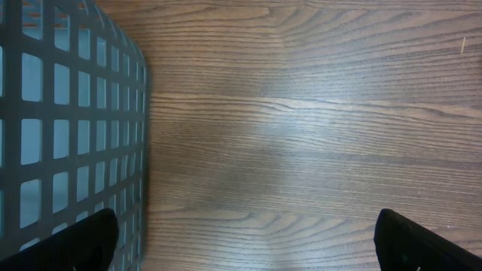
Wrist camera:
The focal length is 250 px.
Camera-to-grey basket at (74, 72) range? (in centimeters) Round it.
19
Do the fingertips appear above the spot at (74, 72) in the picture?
no
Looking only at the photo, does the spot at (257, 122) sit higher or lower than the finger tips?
higher
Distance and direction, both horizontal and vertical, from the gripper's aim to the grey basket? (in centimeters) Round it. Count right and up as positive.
(-13, 3)
